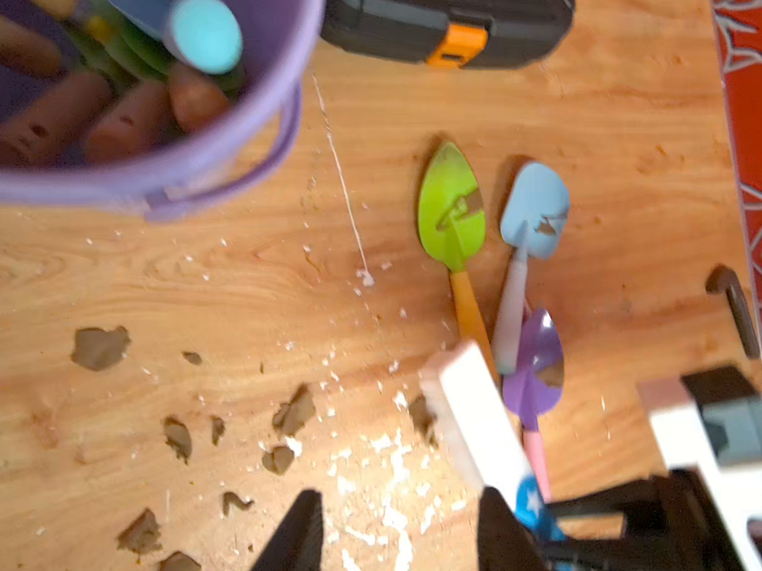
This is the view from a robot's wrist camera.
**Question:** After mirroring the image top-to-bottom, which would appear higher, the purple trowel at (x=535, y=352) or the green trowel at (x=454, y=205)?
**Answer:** The purple trowel.

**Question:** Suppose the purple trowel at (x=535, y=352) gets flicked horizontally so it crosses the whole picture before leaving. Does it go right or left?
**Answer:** Left.

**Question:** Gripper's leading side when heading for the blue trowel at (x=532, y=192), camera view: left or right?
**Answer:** Right.

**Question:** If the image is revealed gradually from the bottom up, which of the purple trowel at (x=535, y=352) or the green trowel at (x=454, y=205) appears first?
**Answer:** The purple trowel.

